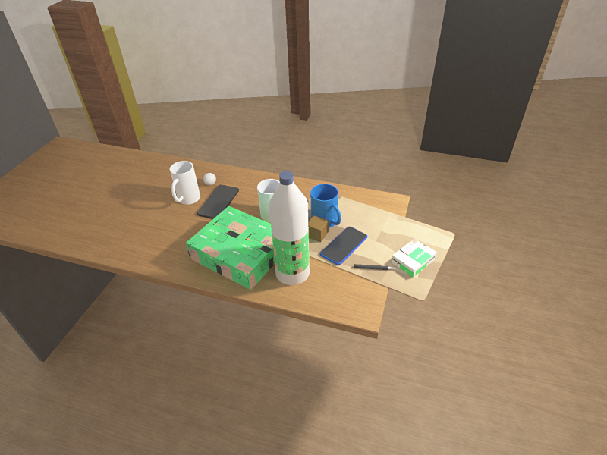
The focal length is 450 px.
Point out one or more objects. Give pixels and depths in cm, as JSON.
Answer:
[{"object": "block", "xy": [318, 228], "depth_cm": 121.1}, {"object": "mug", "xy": [184, 183], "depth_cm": 132.6}, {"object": "phone", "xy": [344, 246], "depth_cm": 121.3}, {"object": "pen", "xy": [372, 267], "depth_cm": 115.3}]

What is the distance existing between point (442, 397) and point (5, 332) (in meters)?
1.876

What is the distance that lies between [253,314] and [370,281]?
3.263 ft

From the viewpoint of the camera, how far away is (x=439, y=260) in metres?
1.176

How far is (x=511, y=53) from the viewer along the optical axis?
2.391 m

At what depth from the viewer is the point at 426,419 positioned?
164.0 cm

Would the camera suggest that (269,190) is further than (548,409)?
No

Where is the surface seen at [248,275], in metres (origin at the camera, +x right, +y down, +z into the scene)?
(-0.133, 0.117, 1.082)

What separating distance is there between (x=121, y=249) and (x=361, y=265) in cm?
66.3

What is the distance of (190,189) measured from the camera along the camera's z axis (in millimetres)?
1349

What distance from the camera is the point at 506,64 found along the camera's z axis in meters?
2.432

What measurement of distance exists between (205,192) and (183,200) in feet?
0.257

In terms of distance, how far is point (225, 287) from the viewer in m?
1.133

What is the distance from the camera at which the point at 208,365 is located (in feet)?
5.998

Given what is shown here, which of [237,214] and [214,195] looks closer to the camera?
[237,214]

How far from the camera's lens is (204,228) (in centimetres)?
120.1

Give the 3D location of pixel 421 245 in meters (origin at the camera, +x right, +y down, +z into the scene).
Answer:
(0.312, 0.047, 1.178)

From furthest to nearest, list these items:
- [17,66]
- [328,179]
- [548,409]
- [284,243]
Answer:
1. [328,179]
2. [548,409]
3. [17,66]
4. [284,243]
